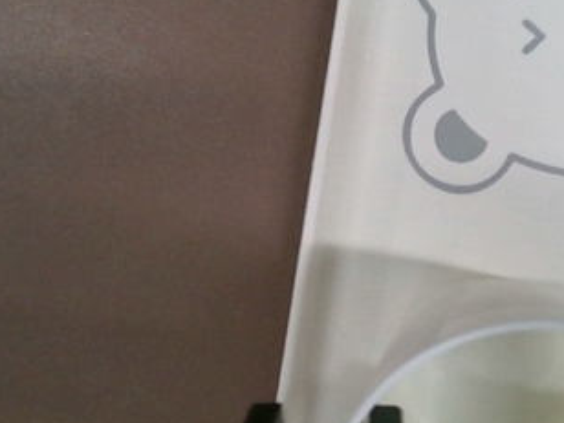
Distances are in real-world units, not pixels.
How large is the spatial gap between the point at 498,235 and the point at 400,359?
0.177 feet

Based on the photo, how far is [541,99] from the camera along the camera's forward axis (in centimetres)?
19.1

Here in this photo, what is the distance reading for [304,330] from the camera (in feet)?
0.669

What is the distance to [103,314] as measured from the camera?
0.220 metres

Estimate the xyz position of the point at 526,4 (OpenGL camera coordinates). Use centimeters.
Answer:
(6.7, 5.7, -18.9)

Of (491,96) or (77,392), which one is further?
(77,392)

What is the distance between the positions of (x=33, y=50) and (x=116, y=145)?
36 mm

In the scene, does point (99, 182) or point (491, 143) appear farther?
point (99, 182)

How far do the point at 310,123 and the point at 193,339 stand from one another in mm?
73

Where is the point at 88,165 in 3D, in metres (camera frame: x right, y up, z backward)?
(-0.056, 0.013, -0.216)

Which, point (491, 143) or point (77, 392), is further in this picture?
point (77, 392)

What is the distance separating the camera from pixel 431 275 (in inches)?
7.91

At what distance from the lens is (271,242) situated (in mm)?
210

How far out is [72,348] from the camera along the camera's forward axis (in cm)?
22.3

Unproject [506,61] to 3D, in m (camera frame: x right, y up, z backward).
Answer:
(0.062, 0.042, -0.191)

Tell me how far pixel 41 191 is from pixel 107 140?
0.025m

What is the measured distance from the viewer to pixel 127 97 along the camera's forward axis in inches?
8.34

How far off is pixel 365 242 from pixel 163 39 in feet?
0.269

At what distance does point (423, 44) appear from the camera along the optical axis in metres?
0.194

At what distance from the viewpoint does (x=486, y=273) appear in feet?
0.652
